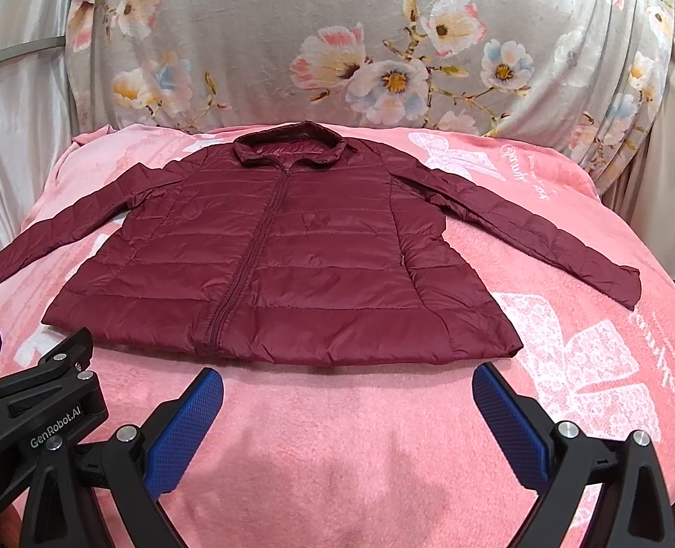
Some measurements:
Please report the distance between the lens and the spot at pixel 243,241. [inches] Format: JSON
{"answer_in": 13.9}

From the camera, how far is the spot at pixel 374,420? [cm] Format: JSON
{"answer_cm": 21.0}

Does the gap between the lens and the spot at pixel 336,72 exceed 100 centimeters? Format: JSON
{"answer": false}

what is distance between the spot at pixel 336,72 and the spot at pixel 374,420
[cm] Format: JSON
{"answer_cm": 71.6}

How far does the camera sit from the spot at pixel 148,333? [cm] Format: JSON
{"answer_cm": 22.2}

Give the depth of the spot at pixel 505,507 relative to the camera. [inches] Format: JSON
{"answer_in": 5.7}

